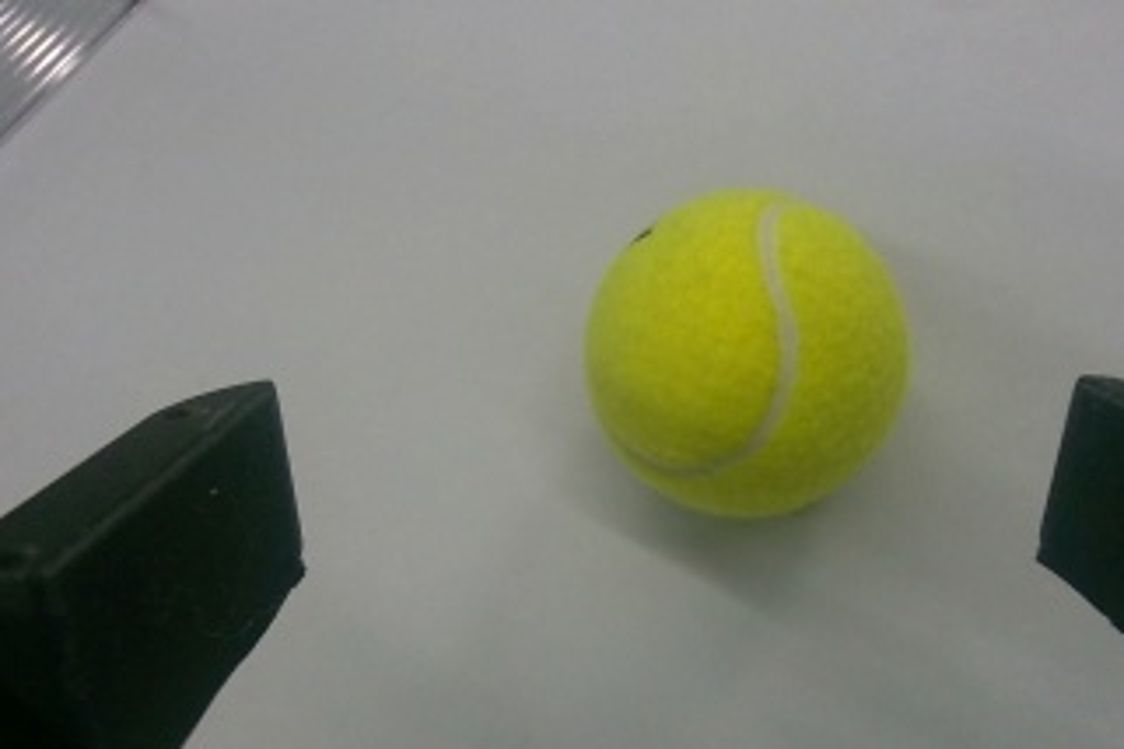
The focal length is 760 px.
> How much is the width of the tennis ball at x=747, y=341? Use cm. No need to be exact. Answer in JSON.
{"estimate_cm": 6}
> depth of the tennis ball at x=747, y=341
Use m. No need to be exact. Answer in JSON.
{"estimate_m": 0.13}
